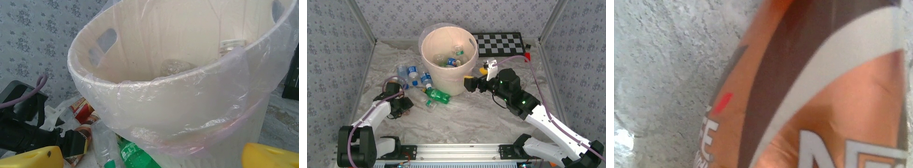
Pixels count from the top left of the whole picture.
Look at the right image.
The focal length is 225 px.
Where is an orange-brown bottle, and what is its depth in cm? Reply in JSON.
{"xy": [807, 122], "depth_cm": 5.4}
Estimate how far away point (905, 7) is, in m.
0.097
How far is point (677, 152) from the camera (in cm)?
9.2
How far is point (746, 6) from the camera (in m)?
0.084
